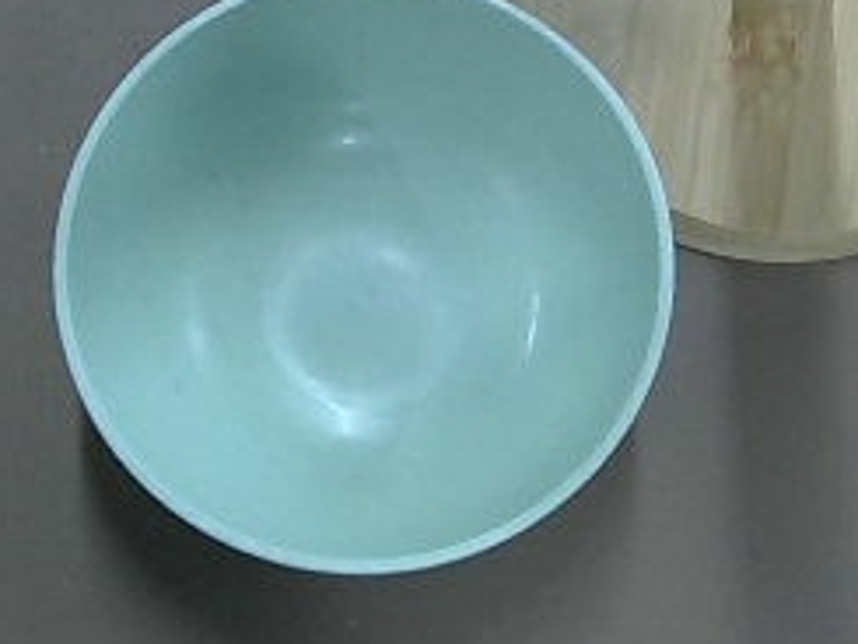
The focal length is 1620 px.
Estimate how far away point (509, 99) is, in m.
0.376
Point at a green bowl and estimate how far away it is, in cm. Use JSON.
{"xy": [365, 250], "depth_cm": 40.0}
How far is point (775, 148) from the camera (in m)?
0.401
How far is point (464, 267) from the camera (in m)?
0.397
